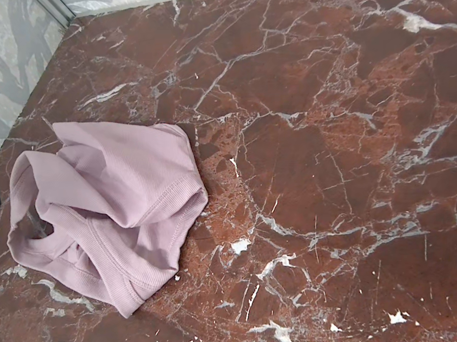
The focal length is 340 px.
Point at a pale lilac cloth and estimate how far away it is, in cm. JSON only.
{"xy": [117, 192], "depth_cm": 38.6}
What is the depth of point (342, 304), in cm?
29.0
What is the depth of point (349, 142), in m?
0.347
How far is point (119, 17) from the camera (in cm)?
63.6
